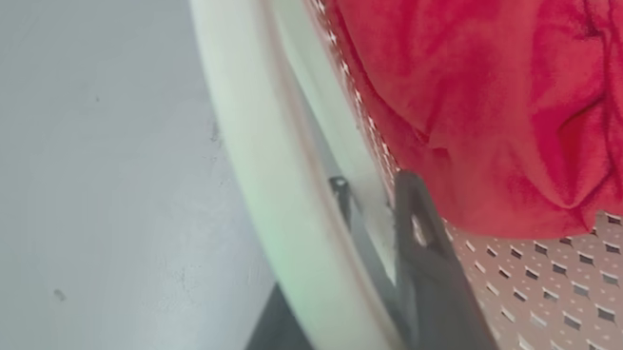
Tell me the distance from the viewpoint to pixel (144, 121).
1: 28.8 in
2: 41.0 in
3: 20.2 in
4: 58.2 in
3: 20.2 in
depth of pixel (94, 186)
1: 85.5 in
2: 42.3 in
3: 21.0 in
3: 21.0 in
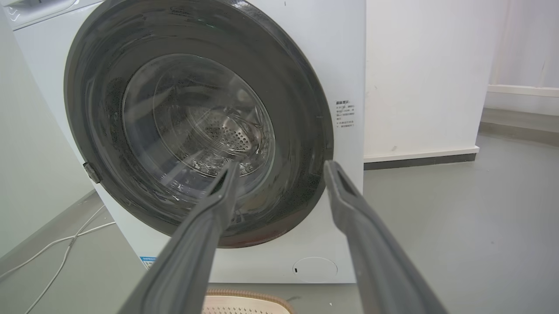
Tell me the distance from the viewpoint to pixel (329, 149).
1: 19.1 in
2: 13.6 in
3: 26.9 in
2: 13.6 in
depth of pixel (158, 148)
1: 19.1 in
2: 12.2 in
1: 19.1 in
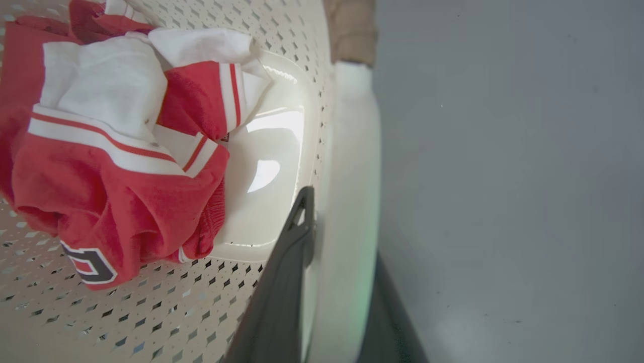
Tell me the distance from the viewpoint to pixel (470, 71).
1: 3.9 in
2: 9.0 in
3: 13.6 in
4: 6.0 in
2: 9.0 in
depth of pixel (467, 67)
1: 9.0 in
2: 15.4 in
1: 9.0 in
